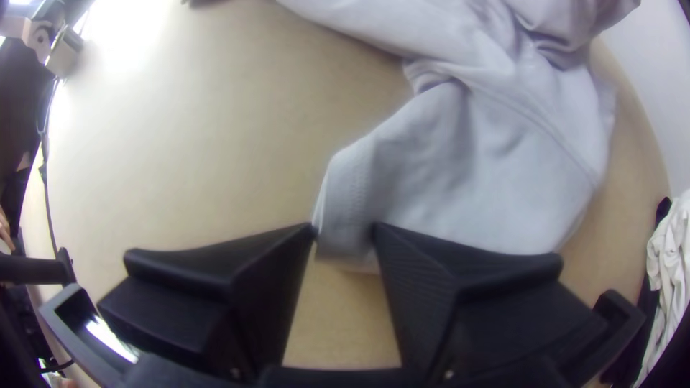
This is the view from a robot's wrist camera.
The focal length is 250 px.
The distance between the lens and point (x=195, y=300) is 0.04 m.
The segment joining point (x=409, y=98) and point (x=310, y=161) has a length of 0.07 m.
The range from the camera to point (x=377, y=100) is 0.14 m.
Of the two, point (x=358, y=287) and point (x=162, y=131), the one nearest the camera is point (x=358, y=287).
The distance from the camera to point (x=348, y=24) is 0.15 m.
Point (x=310, y=161) sits 0.13 m from the camera.
